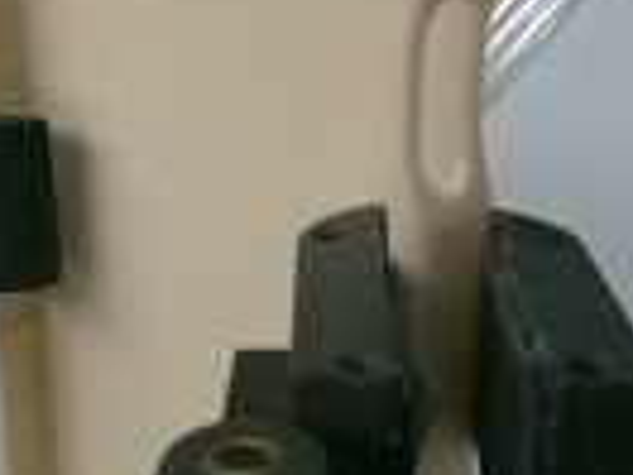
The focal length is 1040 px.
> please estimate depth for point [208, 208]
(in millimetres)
It's 119 millimetres away.
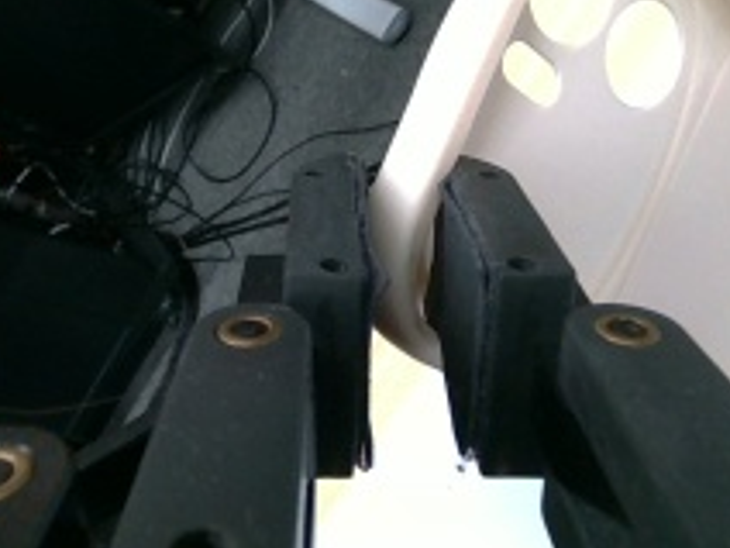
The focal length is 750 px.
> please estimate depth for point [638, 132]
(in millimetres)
It's 149 millimetres away.
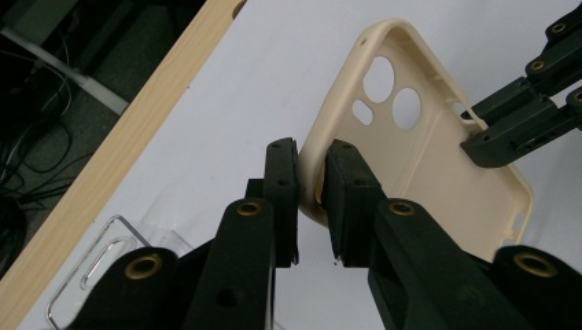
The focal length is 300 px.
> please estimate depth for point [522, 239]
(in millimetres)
It's 226 millimetres away.
